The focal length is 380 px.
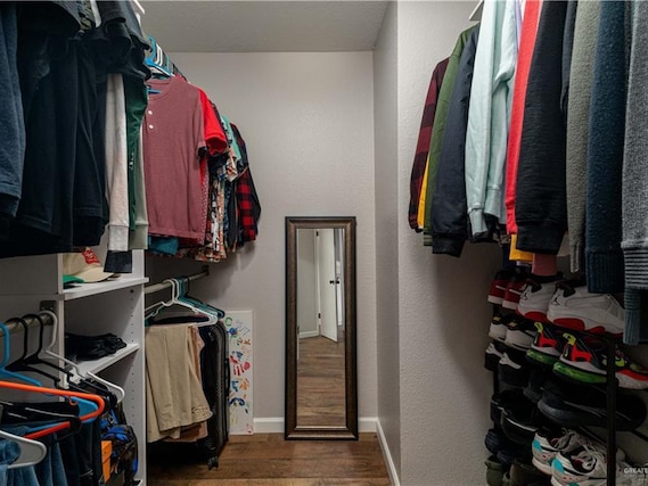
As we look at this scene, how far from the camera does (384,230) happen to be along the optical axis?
2.09m

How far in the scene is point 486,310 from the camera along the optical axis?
170cm

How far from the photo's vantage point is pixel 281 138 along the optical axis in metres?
2.45

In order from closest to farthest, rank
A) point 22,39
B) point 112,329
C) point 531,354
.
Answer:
point 22,39
point 531,354
point 112,329

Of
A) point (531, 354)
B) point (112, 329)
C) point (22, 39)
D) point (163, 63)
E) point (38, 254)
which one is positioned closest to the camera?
point (22, 39)

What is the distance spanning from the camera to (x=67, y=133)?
743mm

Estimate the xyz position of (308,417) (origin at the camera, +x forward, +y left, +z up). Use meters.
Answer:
(2.30, 0.10, -1.05)

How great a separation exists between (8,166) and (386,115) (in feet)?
5.63

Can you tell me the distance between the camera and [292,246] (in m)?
2.39

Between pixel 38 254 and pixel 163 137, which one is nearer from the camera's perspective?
pixel 38 254

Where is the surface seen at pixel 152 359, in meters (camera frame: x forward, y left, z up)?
(1.72, 0.78, -0.52)

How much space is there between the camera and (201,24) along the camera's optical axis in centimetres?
216

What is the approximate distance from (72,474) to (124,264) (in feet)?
1.96

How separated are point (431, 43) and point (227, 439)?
235 cm

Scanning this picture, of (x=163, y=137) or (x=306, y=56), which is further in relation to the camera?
(x=306, y=56)

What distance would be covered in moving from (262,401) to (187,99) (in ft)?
5.88

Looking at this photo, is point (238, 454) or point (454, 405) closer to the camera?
point (454, 405)

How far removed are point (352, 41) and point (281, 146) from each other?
0.76 metres

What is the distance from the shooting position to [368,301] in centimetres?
241

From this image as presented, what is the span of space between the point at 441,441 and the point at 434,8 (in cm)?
190

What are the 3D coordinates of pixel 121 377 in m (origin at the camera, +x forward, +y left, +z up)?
(1.47, 0.78, -0.52)

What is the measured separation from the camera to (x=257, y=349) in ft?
7.93

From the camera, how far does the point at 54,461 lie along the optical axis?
0.73m
